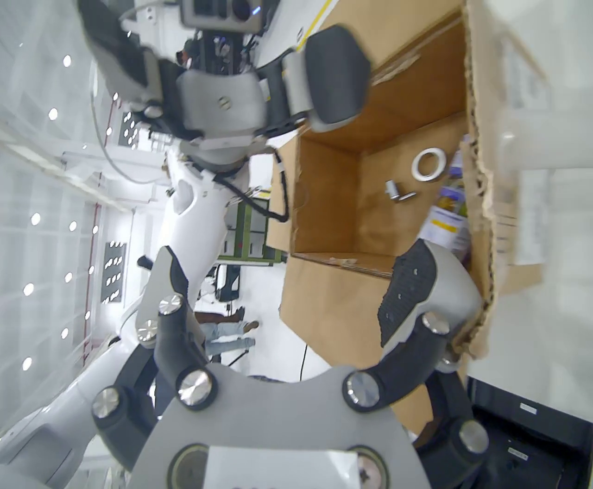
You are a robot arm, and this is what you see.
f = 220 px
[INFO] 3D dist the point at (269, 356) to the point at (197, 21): 101.9 inches
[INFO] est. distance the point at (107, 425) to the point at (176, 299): 1.6 inches
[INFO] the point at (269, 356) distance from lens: 90.6 inches
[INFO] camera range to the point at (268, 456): 1.8 inches
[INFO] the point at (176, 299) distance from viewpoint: 3.3 inches
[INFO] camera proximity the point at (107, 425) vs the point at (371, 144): The point at (107, 425)
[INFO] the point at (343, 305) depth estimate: 10.7 inches
